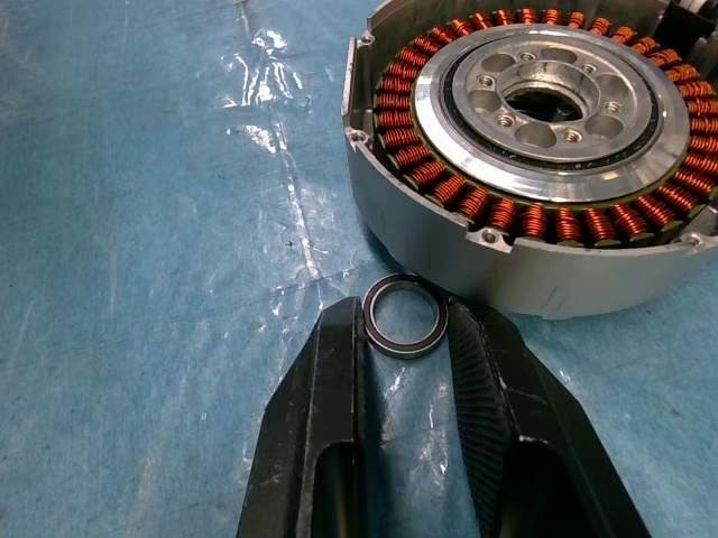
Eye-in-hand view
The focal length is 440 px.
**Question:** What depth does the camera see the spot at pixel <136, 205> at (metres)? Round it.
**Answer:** 0.13 m

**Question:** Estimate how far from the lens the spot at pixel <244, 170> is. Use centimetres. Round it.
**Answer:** 13 cm

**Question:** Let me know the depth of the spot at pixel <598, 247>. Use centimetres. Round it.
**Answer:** 8 cm

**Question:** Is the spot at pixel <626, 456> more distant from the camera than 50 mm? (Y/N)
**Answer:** Y

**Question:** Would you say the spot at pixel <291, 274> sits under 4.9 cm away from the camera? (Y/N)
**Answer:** N

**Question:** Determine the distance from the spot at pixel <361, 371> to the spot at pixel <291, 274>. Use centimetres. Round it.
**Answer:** 5 cm

